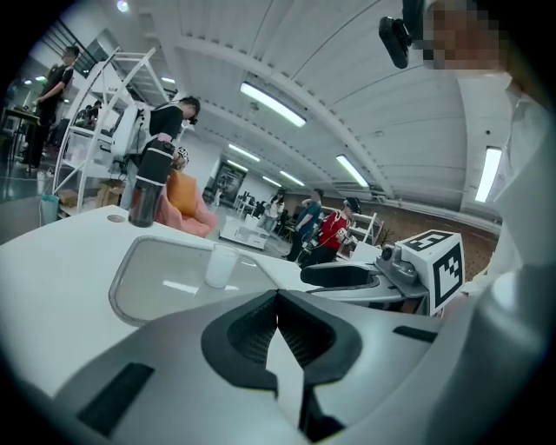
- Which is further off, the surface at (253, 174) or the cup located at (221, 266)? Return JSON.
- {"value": "surface at (253, 174)"}
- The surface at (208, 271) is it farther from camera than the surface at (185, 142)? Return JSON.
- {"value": false}
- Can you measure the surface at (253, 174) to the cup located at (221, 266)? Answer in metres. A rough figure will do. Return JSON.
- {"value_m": 5.4}
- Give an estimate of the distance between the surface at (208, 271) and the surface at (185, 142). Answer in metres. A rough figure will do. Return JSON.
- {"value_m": 6.3}
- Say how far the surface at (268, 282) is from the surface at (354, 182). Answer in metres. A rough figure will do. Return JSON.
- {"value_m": 4.5}
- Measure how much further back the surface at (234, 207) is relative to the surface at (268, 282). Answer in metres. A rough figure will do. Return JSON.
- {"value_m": 4.9}
